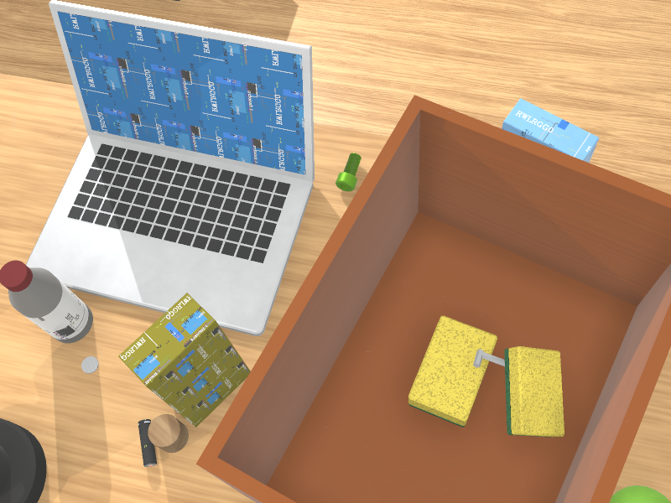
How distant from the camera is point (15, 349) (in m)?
0.923

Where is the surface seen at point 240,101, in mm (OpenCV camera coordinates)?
(-112, -176, 907)

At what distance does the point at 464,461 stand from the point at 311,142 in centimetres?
40.2

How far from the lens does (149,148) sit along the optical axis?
39.76 inches

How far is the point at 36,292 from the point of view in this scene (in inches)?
31.99

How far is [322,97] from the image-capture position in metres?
1.874

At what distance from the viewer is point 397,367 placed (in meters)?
0.870

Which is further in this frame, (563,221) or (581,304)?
(581,304)

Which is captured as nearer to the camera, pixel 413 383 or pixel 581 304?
pixel 413 383

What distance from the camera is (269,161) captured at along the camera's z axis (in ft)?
3.164

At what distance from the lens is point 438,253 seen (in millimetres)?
923

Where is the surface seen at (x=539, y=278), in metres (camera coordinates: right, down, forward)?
(0.237, 0.032, 0.899)

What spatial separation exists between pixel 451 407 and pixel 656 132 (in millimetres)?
1200

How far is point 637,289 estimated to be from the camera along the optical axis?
0.842 metres

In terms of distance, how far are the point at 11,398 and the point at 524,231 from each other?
61.8cm

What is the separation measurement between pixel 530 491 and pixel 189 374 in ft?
1.221
